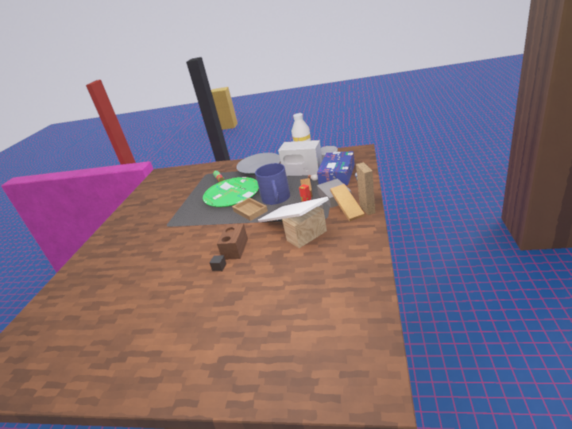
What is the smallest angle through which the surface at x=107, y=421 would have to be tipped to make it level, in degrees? 88 deg
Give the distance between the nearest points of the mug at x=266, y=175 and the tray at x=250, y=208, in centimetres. 2.1 cm
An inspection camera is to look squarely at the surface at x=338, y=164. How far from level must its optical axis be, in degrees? 90 deg
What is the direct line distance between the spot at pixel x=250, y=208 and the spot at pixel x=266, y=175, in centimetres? 11.9 cm
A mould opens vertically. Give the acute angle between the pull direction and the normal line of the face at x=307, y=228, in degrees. 90 deg
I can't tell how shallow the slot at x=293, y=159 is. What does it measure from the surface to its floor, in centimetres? 1.2 cm
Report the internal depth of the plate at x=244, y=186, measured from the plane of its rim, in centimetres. 1.1 cm
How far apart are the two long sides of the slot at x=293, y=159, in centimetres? 3.5 cm
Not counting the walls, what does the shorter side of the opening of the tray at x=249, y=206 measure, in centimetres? 5.2 cm
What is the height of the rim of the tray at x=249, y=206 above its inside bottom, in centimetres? 1.2 cm
